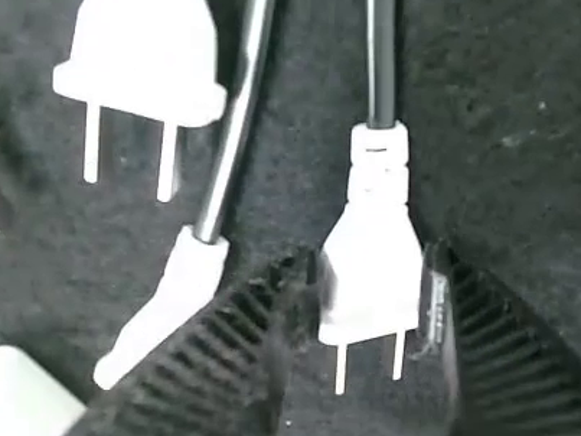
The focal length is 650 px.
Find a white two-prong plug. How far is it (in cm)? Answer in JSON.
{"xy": [372, 253], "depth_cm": 12.1}
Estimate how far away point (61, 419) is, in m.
0.146
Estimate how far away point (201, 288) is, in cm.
12.9
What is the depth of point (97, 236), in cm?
12.6
